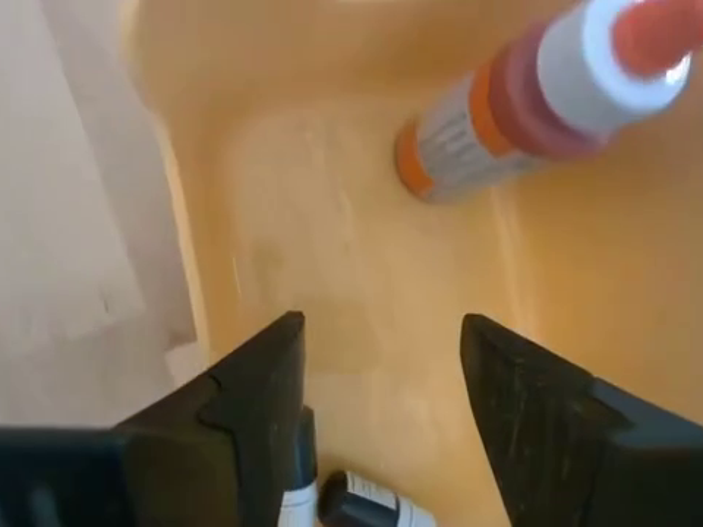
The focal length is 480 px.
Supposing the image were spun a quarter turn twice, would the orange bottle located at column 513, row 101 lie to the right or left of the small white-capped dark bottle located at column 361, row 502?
left

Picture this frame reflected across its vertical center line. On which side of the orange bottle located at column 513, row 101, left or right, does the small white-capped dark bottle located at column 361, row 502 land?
right

